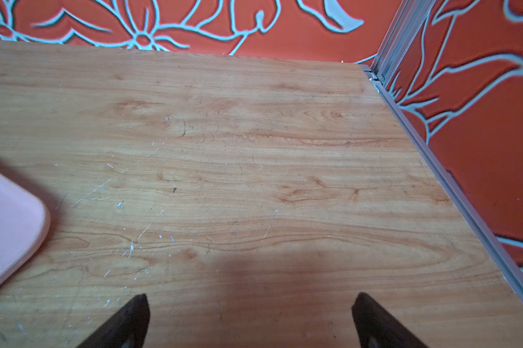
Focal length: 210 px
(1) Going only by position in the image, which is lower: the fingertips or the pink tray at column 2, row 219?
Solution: the fingertips
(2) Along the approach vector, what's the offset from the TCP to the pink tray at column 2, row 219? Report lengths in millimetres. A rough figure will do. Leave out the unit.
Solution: 75
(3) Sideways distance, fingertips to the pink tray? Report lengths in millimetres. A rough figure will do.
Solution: 200 left
